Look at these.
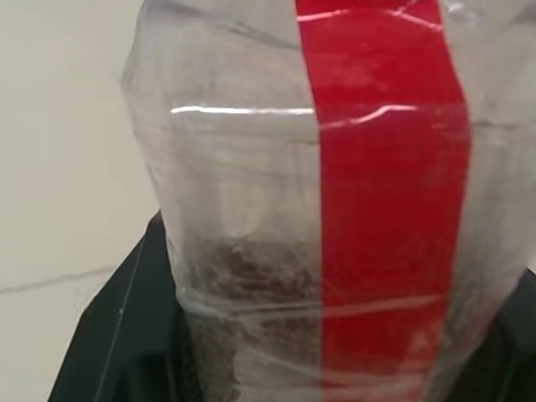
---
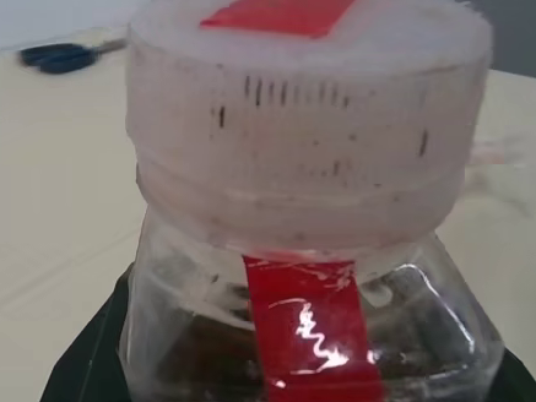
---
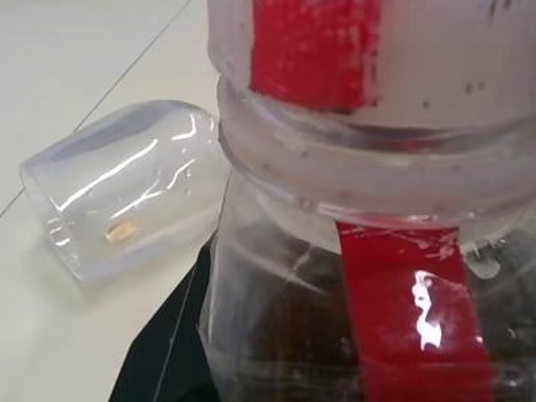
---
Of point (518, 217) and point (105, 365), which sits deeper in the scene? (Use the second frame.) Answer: point (518, 217)
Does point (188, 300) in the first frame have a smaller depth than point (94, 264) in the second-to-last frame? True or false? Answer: true
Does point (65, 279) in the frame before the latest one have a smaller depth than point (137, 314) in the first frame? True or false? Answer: false
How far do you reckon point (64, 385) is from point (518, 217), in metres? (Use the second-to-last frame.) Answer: 0.328 m
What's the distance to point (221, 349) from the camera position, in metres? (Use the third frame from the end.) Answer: 0.064 m
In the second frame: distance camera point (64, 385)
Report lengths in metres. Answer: 0.061 m
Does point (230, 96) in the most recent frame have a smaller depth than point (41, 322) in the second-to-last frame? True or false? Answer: true
